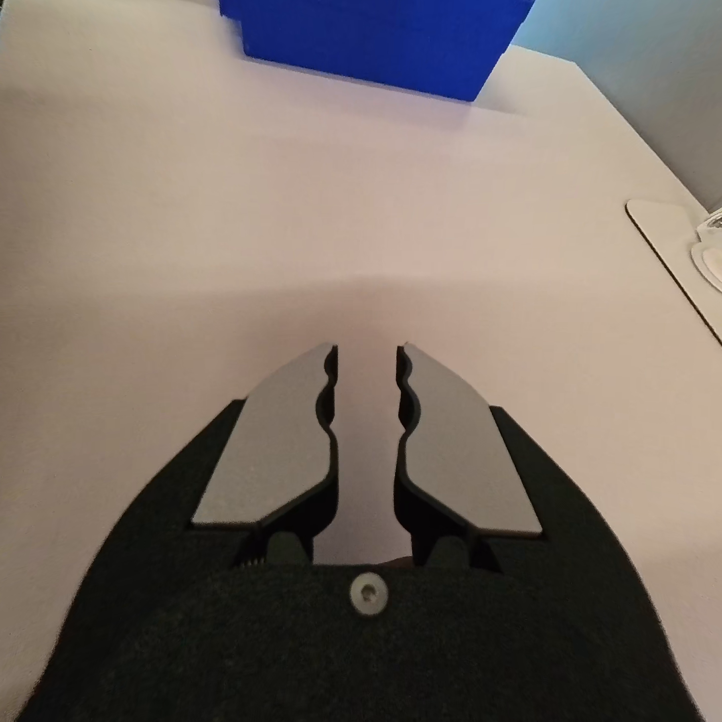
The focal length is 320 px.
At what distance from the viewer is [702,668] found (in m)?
0.162

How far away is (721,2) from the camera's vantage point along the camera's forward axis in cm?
41.7

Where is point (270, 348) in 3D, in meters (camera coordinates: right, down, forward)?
(-0.050, -0.007, 0.182)

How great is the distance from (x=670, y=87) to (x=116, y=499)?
79.4 cm

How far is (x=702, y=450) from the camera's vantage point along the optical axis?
233 mm

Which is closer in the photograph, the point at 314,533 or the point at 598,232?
the point at 314,533

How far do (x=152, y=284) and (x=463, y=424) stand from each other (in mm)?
182

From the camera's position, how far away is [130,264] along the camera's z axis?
183 millimetres

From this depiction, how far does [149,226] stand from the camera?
0.650 feet

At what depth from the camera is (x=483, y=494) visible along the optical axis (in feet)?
0.217

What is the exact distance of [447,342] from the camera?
21.7cm

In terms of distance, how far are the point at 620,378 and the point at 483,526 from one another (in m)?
0.256

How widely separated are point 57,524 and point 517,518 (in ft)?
0.540

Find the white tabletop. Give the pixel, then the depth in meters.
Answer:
[273, 191], 0.239 meters

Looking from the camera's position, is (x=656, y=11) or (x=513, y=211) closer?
(x=513, y=211)

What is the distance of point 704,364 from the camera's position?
28.1 centimetres

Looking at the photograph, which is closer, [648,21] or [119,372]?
[119,372]

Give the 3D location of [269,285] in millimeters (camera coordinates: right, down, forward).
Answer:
(-56, -46, 201)
